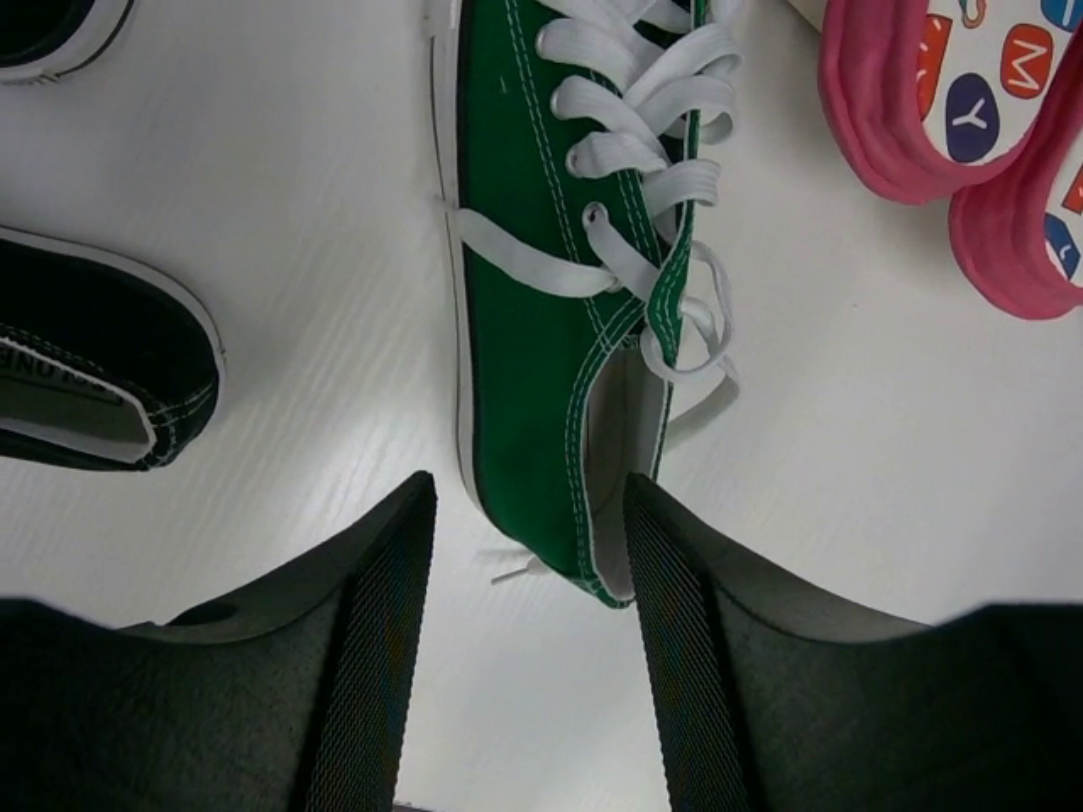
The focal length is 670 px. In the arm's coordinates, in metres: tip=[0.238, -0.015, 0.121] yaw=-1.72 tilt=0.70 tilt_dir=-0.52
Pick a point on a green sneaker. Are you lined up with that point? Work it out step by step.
Green sneaker: at (577, 109)
Spot straight below the gripper: (445, 391)
Error right in the image ≈ 0.029 m
Error up in the image ≈ 0.090 m
Image right, in the arm's axes = (cos(yaw), sin(yaw)) = (cos(-1.72), sin(-1.72)) = (-0.149, -0.989)
Image up, in the arm's axes = (-sin(yaw), cos(yaw)) = (0.989, -0.149)
Move = error right × image right + error up × image up = 0.029 × (-0.149, -0.989) + 0.090 × (0.989, -0.149) = (0.085, -0.042) m
Target = tip + move = (0.238, -0.015) + (0.085, -0.042) = (0.323, -0.057) m
Length of the move = √(0.085² + (-0.042)²) = 0.095 m
Lined up (within 0.02 m)? 0.095 ≥ 0.02, so no
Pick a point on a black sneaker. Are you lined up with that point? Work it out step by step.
Black sneaker: at (110, 351)
Spot straight below the gripper: (445, 391)
Error right in the image ≈ -0.093 m
Error up in the image ≈ 0.028 m
Image right, in the arm's axes = (cos(yaw), sin(yaw)) = (cos(-1.72), sin(-1.72)) = (-0.149, -0.989)
Image up, in the arm's axes = (-sin(yaw), cos(yaw)) = (0.989, -0.149)
Move = error right × image right + error up × image up = -0.093 × (-0.149, -0.989) + 0.028 × (0.989, -0.149) = (0.042, 0.088) m
Target = tip + move = (0.238, -0.015) + (0.042, 0.088) = (0.280, 0.073) m
Length of the move = √(0.042² + 0.088²) = 0.098 m
Lined up (within 0.02 m)? 0.098 ≥ 0.02, so no
